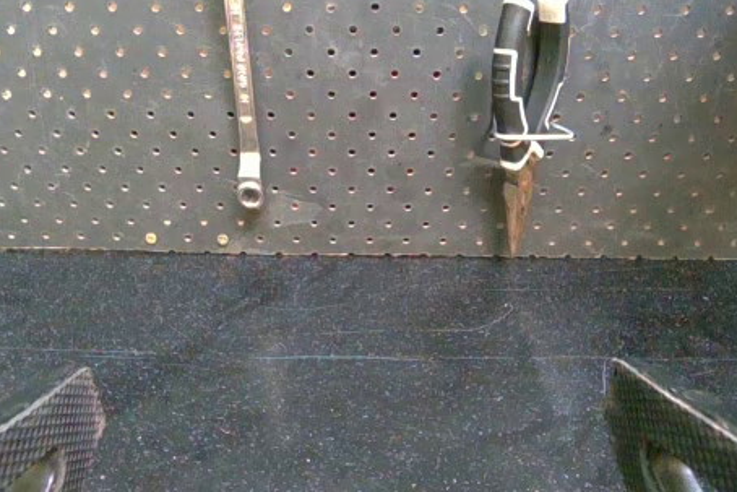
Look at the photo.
how far left-right is the perforated board near (x=34, y=119) relative to the hand
Answer in centimeters. Reply in plain English. 21.6 cm left, more or less.
How far should the end effector advance along its axis to be level with the perforated board near (x=34, y=119)? Answer in centimeters. Reply in plain English. The perforated board near (x=34, y=119): 24.7 cm.
